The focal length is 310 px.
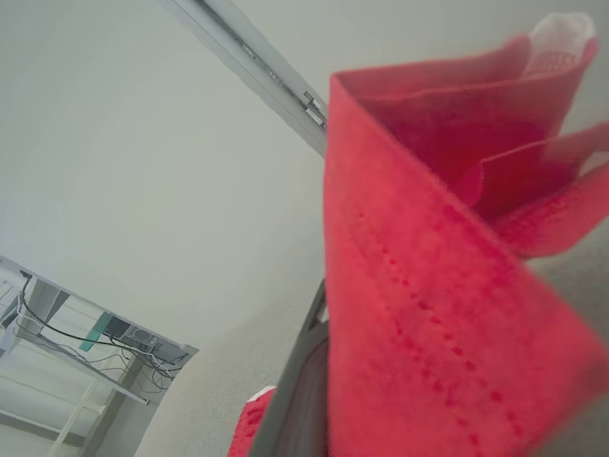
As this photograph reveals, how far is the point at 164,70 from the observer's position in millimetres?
542

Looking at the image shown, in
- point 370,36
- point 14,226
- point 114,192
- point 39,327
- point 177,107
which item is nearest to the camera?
point 370,36

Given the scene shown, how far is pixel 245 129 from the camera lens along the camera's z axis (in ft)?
1.916

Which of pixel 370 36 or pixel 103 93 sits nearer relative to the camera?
pixel 370 36

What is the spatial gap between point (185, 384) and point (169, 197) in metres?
0.388

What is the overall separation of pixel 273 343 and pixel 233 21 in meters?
0.467

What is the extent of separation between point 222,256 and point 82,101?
429 millimetres

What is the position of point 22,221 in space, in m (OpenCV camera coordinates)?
(-0.740, -0.019, 0.880)

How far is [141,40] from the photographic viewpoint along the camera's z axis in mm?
518

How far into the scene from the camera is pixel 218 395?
0.428 m

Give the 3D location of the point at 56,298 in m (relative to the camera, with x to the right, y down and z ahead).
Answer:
(-0.929, 0.263, 1.253)

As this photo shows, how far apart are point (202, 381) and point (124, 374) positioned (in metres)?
1.605

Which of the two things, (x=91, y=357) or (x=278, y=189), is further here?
(x=91, y=357)

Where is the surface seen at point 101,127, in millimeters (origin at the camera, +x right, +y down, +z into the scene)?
(-391, -195, 641)

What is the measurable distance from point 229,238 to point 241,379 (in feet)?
1.397

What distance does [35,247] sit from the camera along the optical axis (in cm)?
95.3

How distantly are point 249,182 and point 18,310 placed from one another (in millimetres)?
1121

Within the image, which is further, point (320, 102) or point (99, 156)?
point (99, 156)

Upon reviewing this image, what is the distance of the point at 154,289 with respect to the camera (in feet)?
3.249

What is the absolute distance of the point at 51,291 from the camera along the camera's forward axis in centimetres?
118.9

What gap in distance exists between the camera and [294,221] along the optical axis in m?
0.709

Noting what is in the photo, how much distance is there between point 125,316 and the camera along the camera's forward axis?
113.4cm

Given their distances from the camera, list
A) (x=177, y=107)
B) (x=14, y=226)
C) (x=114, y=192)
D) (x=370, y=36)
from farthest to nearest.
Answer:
(x=14, y=226)
(x=114, y=192)
(x=177, y=107)
(x=370, y=36)
